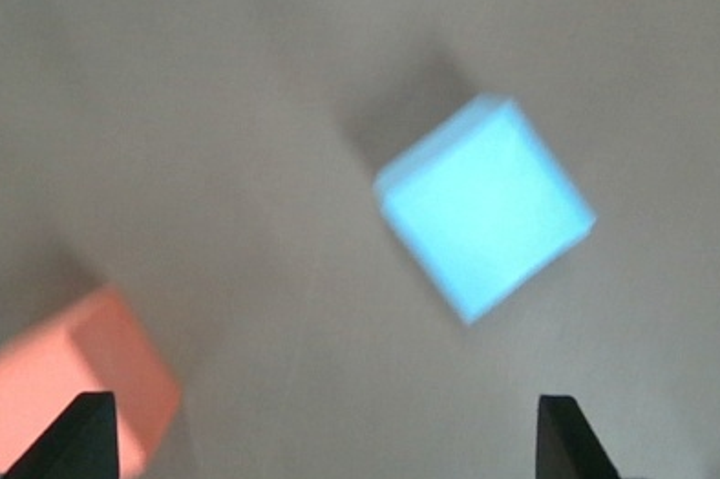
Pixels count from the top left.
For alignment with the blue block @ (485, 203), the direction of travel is right.
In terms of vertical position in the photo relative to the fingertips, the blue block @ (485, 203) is further up.
